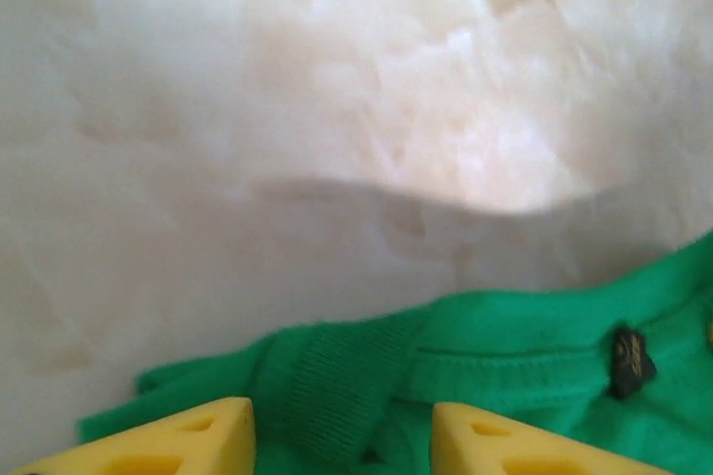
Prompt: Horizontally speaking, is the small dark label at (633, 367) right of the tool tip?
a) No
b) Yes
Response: b

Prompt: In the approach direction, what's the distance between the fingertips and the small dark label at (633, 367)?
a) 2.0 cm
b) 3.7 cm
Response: b

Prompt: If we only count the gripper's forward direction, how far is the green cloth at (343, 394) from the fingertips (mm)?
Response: 12 mm

